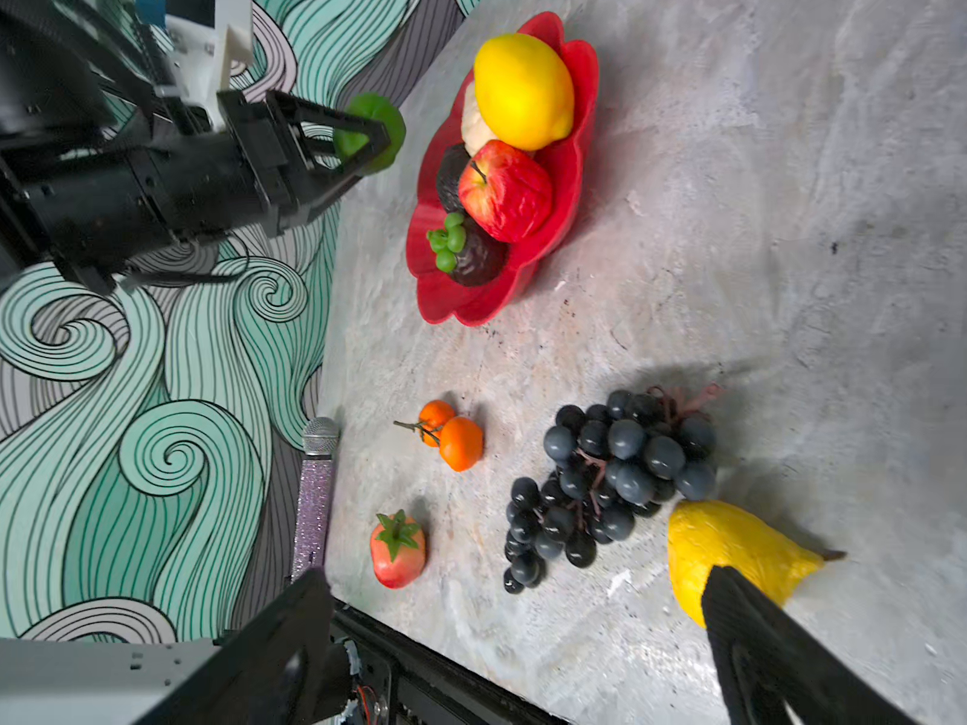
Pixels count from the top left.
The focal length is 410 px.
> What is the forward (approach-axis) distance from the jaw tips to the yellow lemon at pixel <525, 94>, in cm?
27.5
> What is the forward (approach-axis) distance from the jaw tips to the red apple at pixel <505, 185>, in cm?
27.0
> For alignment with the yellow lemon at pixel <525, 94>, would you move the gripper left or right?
right
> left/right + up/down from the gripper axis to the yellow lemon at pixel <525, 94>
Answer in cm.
1.0 right, 11.3 up
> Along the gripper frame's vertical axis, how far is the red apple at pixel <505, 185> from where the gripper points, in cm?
5.7 up
